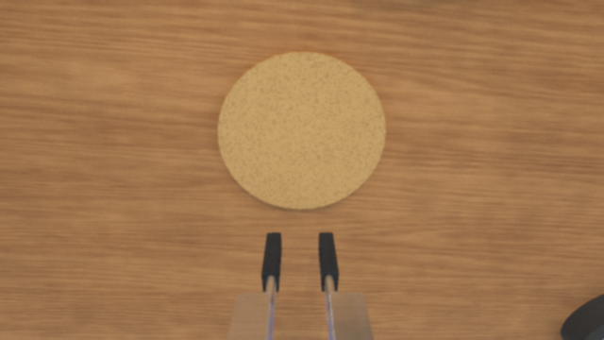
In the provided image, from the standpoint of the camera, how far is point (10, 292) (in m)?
0.20

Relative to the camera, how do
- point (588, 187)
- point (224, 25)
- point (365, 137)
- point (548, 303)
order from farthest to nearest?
point (548, 303) → point (588, 187) → point (365, 137) → point (224, 25)

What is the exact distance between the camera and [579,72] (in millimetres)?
137

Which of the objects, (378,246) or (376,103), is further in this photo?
(378,246)

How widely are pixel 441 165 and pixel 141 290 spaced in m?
0.22

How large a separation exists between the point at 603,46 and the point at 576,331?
0.23 meters

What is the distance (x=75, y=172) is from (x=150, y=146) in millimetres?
47

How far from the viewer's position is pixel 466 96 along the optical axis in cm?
14.1

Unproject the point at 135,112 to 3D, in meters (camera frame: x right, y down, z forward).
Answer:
(-0.083, -0.029, 0.139)

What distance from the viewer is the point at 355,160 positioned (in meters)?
0.15

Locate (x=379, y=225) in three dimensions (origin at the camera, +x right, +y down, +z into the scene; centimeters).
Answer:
(5.0, 3.6, 18.1)

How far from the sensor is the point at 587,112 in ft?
0.48

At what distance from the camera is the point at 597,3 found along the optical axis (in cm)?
12.2

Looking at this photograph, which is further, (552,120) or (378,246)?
(378,246)

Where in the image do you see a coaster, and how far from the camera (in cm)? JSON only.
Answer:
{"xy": [301, 130], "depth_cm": 14.3}

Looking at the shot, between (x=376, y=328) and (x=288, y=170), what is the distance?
172mm

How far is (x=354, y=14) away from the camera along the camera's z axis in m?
0.12

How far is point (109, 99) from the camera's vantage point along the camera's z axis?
136 millimetres
